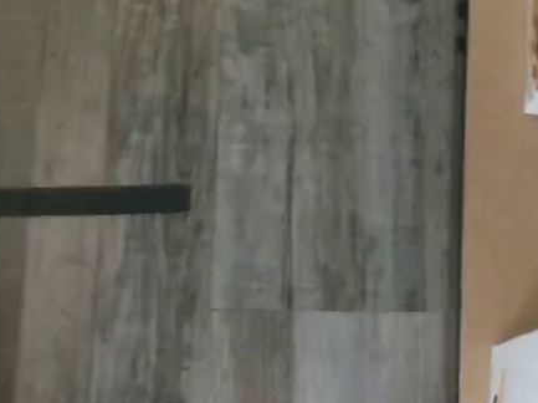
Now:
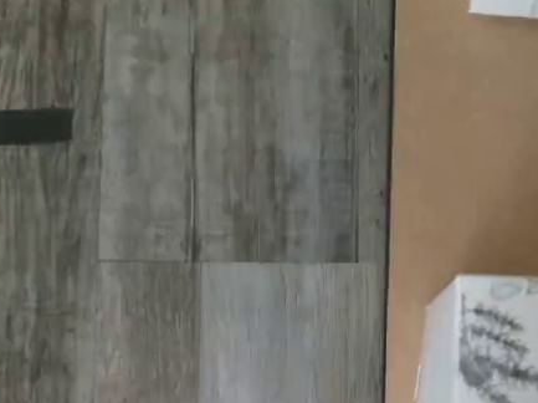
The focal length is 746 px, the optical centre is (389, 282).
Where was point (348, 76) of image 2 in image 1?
[416, 157]
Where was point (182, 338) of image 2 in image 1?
[278, 375]
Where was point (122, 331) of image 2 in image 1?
[229, 368]
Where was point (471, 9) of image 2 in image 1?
[526, 110]
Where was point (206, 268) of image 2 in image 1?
[299, 316]
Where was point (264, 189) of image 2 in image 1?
[347, 251]
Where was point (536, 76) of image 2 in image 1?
out of view
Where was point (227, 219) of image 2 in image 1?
[317, 275]
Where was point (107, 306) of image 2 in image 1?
[216, 348]
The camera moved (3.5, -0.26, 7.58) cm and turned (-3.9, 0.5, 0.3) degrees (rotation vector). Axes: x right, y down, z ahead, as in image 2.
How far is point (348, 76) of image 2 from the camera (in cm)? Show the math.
Match in image 1: (416, 157)
Lens distortion: small
Without the rotation = (416, 157) rotated by (3.9, -0.5, -0.3) degrees = (409, 104)
Parallax in x = 409 - 348 = 61 px
Pixels from centre = 409 - 389 = 20 px
Depth = (focal length * move right - pixels from centre * move ahead) / parallax = (746 * 3.5 - 20 * 7.58) / 61 = (2611 - 151.6) / 61 = 2459.4 / 61 = 40.3 cm
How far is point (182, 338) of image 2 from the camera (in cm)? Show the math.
Match in image 1: (278, 375)
Lens distortion: small
Without the rotation = (278, 375) rotated by (3.9, -0.5, -0.3) degrees = (272, 324)
Parallax in x = 272 - 182 = 90 px
Pixels from centre = 272 - 389 = -117 px
Depth = (focal length * move right - pixels from centre * move ahead) / parallax = (746 * 3.5 - (-117) * 7.58) / 90 = (2611 - (-886.86)) / 90 = 3497.86 / 90 = 38.9 cm
